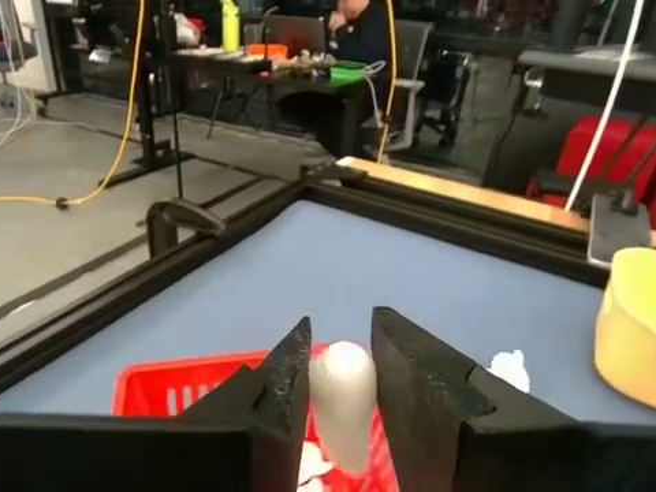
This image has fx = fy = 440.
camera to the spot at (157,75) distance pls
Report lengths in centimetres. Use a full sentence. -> From the viewpoint of this photo, the spot at (157,75) is 202 cm away.
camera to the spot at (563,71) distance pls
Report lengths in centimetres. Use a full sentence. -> From the viewpoint of this photo, the spot at (563,71) is 78 cm away.
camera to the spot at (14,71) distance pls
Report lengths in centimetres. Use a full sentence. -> From the viewpoint of this photo, the spot at (14,71) is 346 cm away.
